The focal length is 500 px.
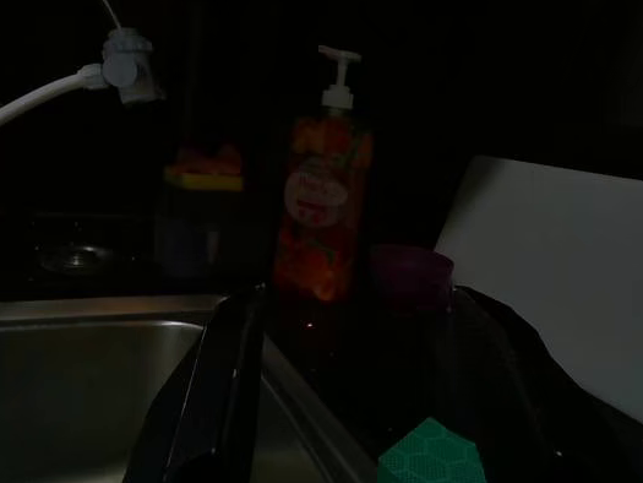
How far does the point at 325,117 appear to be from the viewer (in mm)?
528

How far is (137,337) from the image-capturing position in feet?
1.639

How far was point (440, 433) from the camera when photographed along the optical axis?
0.269 meters

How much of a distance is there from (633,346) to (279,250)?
14.39 inches

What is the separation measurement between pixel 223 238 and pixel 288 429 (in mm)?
257

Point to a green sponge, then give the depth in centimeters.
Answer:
[439, 473], 24.5 centimeters

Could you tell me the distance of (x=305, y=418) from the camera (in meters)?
0.379

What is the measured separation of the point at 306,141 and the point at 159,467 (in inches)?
19.15

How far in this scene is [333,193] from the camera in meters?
0.529

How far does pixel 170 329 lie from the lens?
1.673 feet

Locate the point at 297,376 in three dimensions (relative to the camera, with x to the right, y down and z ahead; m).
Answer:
(-0.020, 0.112, 0.412)

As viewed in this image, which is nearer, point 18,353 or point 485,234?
point 18,353

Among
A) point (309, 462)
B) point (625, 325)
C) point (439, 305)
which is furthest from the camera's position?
point (439, 305)

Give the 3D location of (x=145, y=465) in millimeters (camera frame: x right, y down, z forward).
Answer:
(-23, 29, 65)

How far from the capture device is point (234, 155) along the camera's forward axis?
1.893 ft

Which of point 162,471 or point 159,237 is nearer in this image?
point 162,471

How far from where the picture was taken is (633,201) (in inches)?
18.43

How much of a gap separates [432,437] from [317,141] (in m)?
0.341
